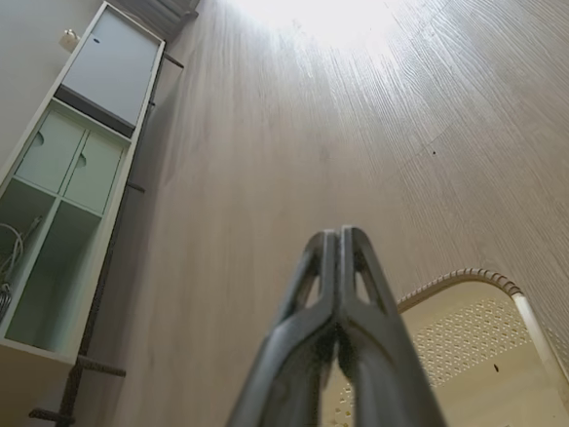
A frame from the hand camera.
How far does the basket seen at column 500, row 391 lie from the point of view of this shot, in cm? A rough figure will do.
approximately 51 cm

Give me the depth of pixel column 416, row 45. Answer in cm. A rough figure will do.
approximately 94 cm

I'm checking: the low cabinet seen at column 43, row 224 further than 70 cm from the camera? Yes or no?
yes

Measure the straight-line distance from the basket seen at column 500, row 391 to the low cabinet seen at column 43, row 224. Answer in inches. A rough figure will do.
approximately 56 in

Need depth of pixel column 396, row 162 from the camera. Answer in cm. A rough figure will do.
approximately 84 cm

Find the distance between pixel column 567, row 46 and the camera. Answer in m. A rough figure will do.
approximately 0.63 m

